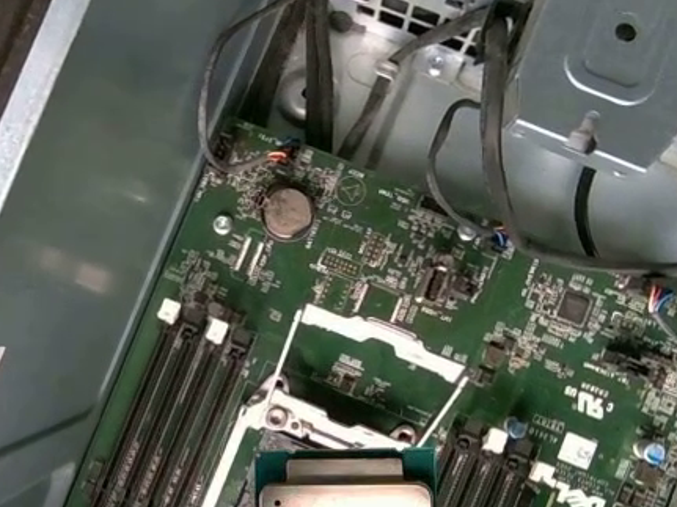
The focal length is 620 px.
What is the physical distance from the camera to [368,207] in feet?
0.852

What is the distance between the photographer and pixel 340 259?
0.843 ft

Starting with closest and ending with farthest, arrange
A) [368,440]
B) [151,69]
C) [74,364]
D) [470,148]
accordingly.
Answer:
[151,69] → [74,364] → [368,440] → [470,148]

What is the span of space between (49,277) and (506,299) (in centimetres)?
17.5

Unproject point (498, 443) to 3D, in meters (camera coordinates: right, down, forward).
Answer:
(0.060, 0.072, 0.234)

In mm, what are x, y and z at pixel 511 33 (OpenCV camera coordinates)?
(54, -69, 201)

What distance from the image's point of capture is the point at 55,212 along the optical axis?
0.151 meters

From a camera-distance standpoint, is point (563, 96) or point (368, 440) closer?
point (563, 96)

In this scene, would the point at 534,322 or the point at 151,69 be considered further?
the point at 534,322

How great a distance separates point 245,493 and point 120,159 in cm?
14.5

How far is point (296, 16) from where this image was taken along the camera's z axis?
0.281 meters

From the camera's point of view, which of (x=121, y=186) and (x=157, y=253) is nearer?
(x=121, y=186)

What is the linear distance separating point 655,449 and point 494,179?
13.1cm

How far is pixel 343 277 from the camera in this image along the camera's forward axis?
0.843ft

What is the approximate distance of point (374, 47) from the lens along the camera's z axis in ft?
0.930

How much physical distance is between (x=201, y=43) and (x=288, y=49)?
80mm

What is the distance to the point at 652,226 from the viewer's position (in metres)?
0.274

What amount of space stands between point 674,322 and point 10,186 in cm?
24.9

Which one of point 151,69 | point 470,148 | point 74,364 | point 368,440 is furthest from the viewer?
point 470,148

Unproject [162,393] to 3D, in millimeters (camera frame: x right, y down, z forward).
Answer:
(-72, 57, 249)

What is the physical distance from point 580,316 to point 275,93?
6.33 inches

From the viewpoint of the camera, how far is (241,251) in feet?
0.842

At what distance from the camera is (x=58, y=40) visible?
4.38 inches
